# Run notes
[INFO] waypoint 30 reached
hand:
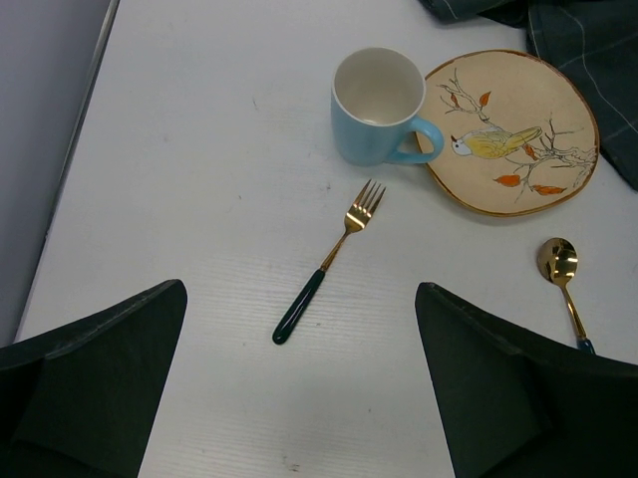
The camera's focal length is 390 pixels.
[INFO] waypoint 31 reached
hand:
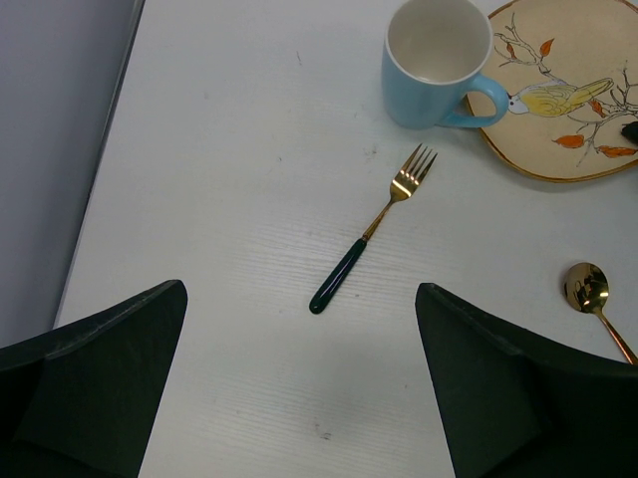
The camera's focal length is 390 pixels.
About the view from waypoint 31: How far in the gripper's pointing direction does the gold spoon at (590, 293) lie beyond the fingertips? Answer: 4.0 in
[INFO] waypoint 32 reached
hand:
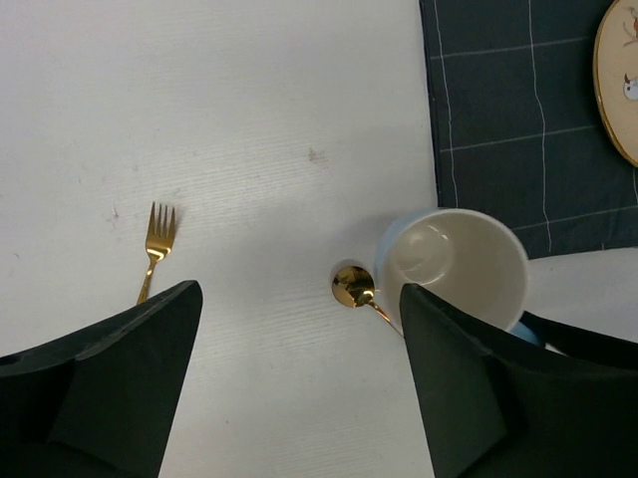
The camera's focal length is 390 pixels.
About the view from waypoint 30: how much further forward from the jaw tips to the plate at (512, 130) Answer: 11.2 in
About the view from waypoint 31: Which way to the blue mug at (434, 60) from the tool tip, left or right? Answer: right
